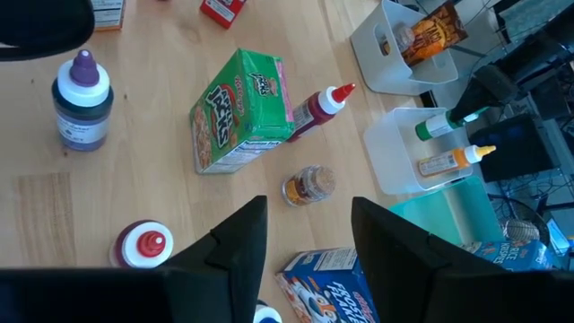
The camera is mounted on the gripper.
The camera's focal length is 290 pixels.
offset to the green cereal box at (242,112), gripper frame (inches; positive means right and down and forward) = (-1.7, -0.4, 5.0)
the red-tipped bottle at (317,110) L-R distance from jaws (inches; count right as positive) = 0.9
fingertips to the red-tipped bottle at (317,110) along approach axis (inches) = 8.8
